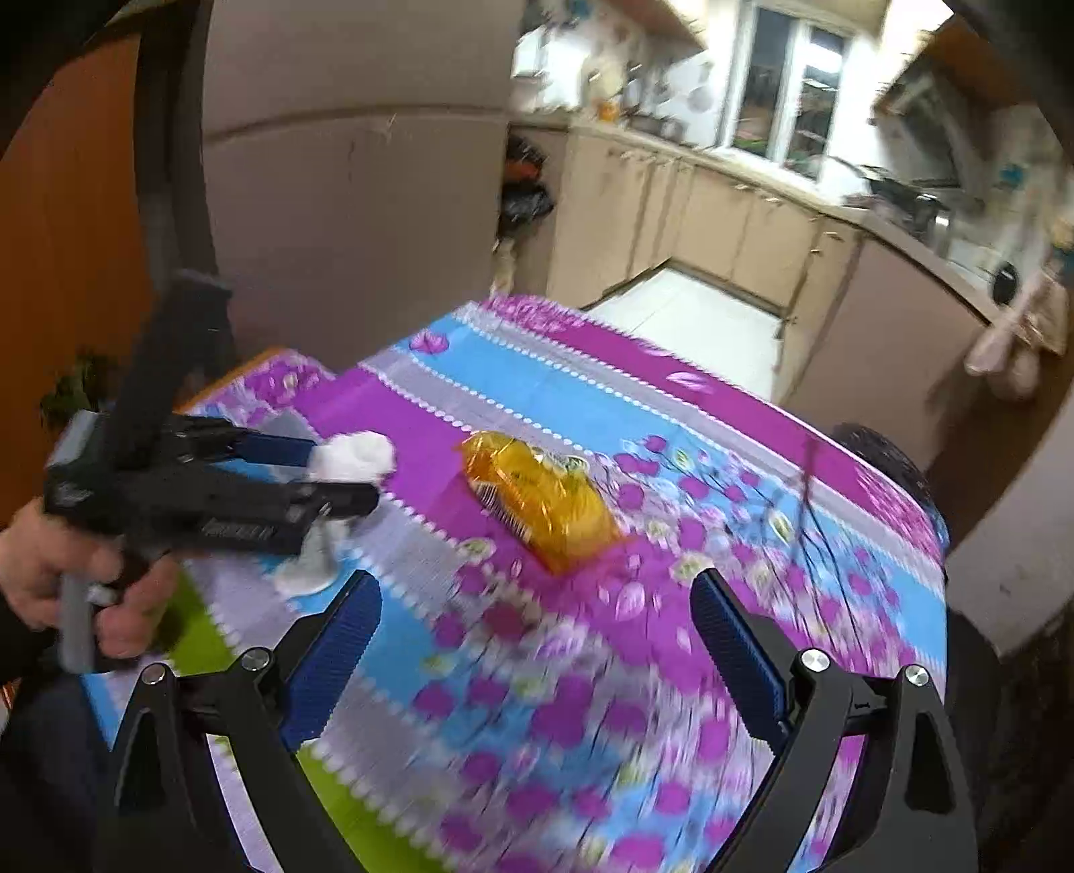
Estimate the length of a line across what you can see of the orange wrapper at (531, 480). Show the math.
Physical span ≈ 10.1 cm
Edges: (482, 431), (602, 552)
Apparent span = √((602 − 482)² + (552 − 431)²) = 170 px
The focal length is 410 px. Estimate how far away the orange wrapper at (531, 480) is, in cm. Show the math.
Distance = focal length × physical span / apparent span = 410 × 10.1 / 170 = 24.4 cm
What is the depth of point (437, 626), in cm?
19.9
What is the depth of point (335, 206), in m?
0.49
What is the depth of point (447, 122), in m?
0.53
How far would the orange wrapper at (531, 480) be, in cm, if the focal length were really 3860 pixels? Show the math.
Distance = focal length × physical span / apparent span = 3860 × 10.1 / 170 = 229.3 cm
